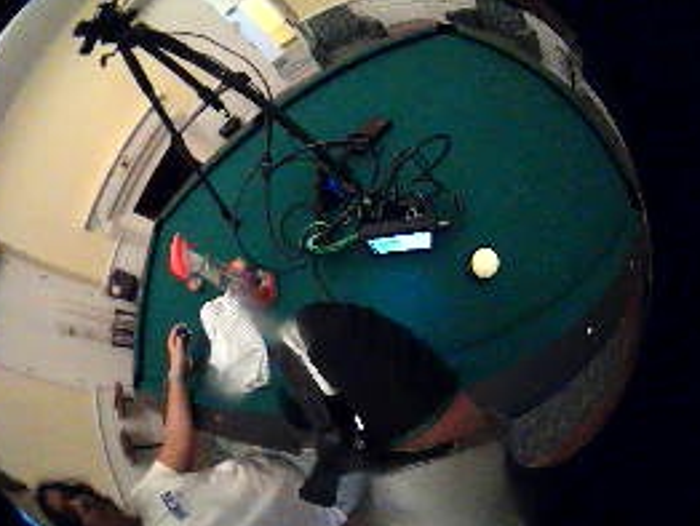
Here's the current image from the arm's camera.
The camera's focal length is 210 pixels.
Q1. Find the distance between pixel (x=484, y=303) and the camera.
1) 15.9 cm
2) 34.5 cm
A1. 2) 34.5 cm

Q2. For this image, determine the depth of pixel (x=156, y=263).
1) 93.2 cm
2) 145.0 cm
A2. 1) 93.2 cm

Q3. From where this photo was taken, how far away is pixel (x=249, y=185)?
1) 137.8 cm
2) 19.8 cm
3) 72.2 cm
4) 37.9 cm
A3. 3) 72.2 cm

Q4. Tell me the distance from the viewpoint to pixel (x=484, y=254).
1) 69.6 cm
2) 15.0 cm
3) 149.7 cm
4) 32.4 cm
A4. 4) 32.4 cm

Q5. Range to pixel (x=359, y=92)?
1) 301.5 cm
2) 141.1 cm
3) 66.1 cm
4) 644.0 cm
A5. 3) 66.1 cm

